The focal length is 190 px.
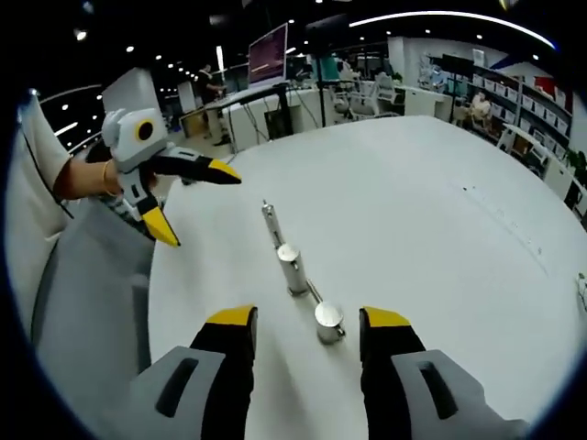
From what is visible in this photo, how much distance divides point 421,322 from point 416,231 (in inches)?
5.05

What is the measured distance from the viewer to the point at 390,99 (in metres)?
2.821

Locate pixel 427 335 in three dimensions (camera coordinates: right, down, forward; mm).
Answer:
(122, 108, 138)

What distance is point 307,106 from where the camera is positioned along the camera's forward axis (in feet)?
5.965

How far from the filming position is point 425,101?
229.4 centimetres

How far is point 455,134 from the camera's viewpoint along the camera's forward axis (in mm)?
536

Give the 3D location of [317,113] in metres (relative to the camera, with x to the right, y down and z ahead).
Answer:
(0.165, -1.217, 1.880)

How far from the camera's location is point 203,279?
8.82 inches

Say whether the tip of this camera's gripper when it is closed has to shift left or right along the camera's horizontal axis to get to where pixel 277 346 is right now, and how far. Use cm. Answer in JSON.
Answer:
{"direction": "left", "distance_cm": 2.8}

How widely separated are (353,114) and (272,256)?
2215 mm

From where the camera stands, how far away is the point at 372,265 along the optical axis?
0.689 feet

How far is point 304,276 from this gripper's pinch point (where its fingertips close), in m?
0.057

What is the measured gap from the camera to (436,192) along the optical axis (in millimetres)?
288

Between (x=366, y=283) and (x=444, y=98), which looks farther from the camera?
(x=444, y=98)

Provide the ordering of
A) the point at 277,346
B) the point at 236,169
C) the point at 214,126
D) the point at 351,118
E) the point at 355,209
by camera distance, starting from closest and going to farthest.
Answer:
the point at 277,346
the point at 355,209
the point at 236,169
the point at 351,118
the point at 214,126

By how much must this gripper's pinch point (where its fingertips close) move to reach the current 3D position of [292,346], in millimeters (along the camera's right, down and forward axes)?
(-14, 53, 31)

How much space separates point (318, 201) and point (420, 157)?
11.88 inches

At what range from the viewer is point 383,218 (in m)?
0.261

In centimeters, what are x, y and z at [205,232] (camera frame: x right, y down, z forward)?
(-15.9, 1.3, 29.2)

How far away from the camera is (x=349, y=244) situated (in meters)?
0.237

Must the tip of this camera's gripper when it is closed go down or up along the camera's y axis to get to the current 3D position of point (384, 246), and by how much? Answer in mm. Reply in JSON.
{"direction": "up", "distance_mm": 35}

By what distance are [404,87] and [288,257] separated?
12.876 ft

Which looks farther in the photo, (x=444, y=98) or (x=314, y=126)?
(x=444, y=98)

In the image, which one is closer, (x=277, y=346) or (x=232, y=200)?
(x=277, y=346)

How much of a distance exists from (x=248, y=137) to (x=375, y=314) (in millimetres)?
2025

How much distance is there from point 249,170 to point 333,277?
1.065 feet

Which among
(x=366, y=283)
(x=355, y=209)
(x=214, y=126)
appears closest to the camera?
(x=366, y=283)
